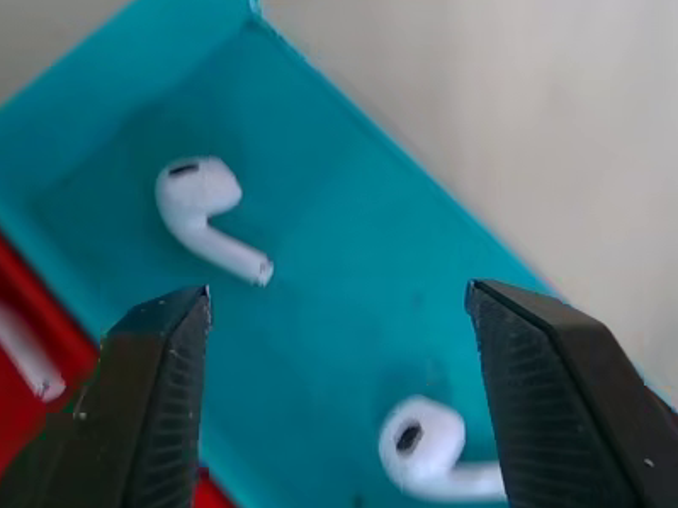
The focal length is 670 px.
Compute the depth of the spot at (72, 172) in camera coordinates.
0.159m
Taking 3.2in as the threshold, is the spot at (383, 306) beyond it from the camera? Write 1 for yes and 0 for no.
1
